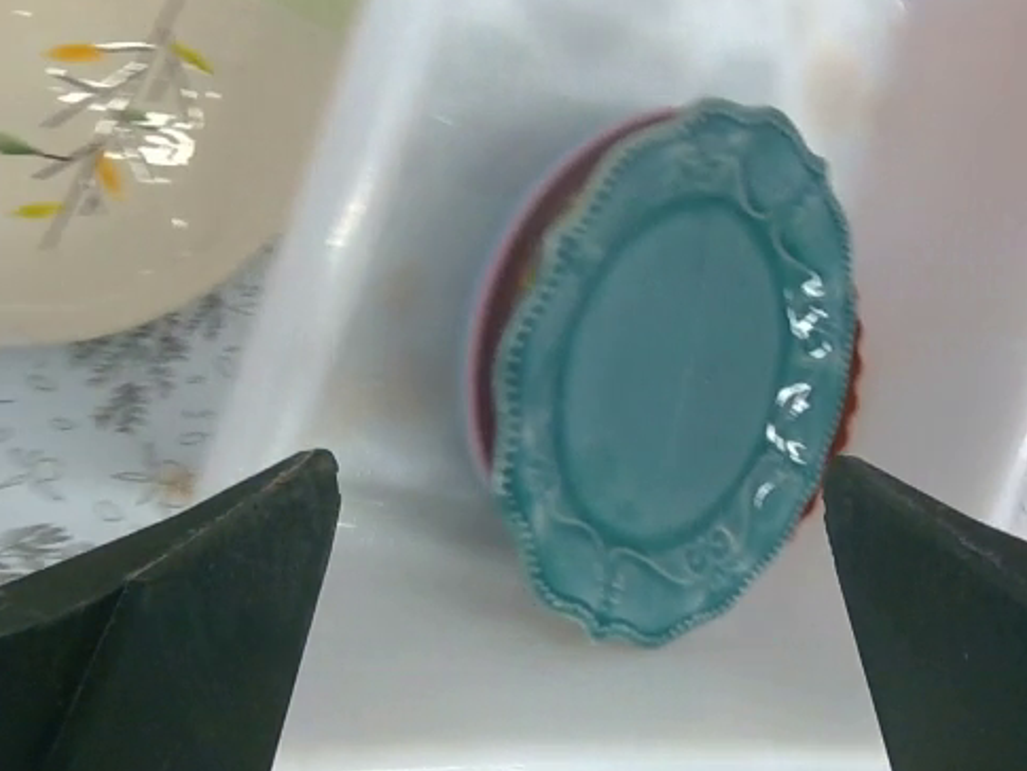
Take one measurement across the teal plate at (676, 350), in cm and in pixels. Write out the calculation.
Real size ≈ 19.5 cm
Opposite edges: (585, 625), (763, 108)
Apparent size = √((763 - 585)² + (625 - 108)²) = 547 px
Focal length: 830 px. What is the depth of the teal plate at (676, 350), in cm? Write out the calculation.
Depth = focal length · real size / apparent size = 830 · 19.5 / 547 = 29.6 cm
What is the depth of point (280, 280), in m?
0.299
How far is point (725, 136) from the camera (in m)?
0.294
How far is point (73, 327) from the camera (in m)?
0.266
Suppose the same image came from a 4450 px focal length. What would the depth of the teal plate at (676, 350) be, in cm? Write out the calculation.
Depth = focal length · real size / apparent size = 4450 · 19.5 / 547 = 158.6 cm
